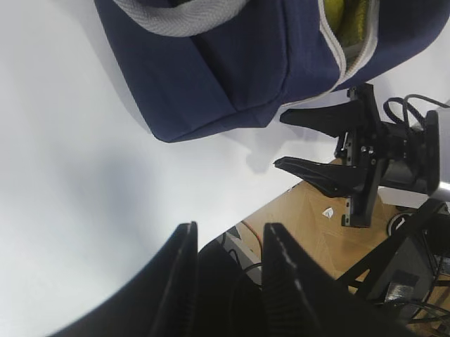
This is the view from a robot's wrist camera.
Which horizontal and vertical shift centers the end effector on the bag at 223,78? A rough figure will do.
=> 0 centimetres left, then 4 centimetres up
vertical offset, wrist-cam image, gripper line to the zipper at 370,38
A rough figure will do.
=> 6 centimetres up
How much more forward travel do the fingers need to be level with the zipper at 370,38? A rough figure will do.
=> about 14 centimetres
Estimate how far the zipper at 370,38 sits to the left or right of the gripper tips. A rough figure will do.
=> 9 centimetres right
Give me the range from the camera to the bag at 223,78. A rough figure will do.
=> about 21 centimetres
